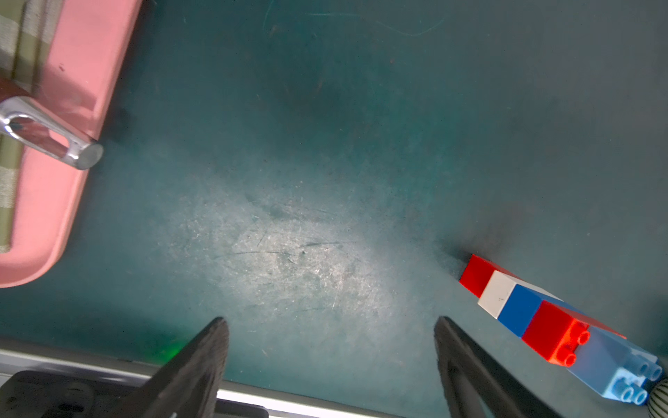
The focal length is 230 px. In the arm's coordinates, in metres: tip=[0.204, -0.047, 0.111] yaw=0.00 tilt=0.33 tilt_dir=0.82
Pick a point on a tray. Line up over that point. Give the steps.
Tray: pixel (72, 90)
Where the gripper would land: (303, 239)
Error right in the picture ≈ -0.132 m
Error up in the picture ≈ 0.100 m
Picture right, in the arm's axes = (cos(yaw), sin(yaw)) = (cos(0.00), sin(0.00)) = (1.000, 0.000)
Picture up, in the arm's axes = (-sin(yaw), cos(yaw)) = (0.000, 1.000)
Move = error right × picture right + error up × picture up = -0.132 × (1.000, 0.000) + 0.100 × (0.000, 1.000) = (-0.132, 0.100) m
Target = tip + move = (0.204, -0.047) + (-0.132, 0.100) = (0.072, 0.053) m
Distance to move = √((-0.132)² + 0.100²) = 0.166 m
Lined up before moving (within 0.02 m)? 0.166 ≥ 0.02, so no
